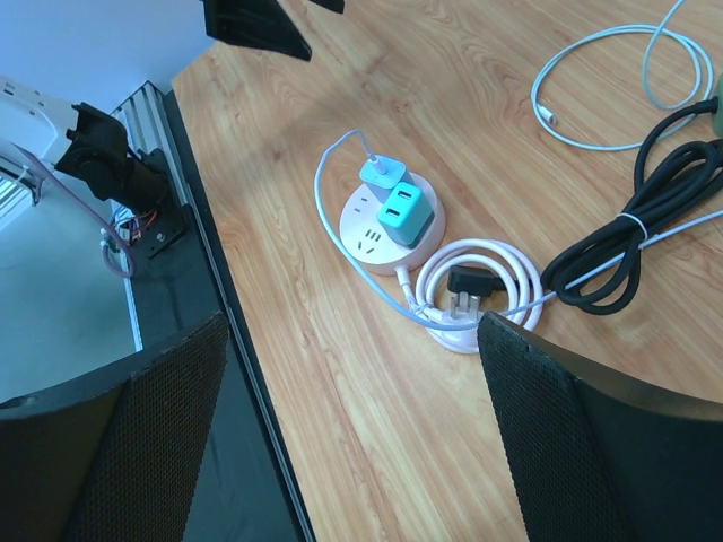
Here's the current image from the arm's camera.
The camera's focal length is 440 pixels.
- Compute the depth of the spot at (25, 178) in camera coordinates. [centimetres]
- It's about 82.6 centimetres away.
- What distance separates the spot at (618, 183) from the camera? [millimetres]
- It's about 360 millimetres away.
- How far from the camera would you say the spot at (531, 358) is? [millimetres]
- Its depth is about 107 millimetres.
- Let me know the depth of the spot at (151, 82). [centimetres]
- About 81.5 centimetres.
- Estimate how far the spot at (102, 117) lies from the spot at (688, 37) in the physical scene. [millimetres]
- Roughly 625 millimetres.
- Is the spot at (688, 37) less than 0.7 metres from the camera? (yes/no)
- Yes.
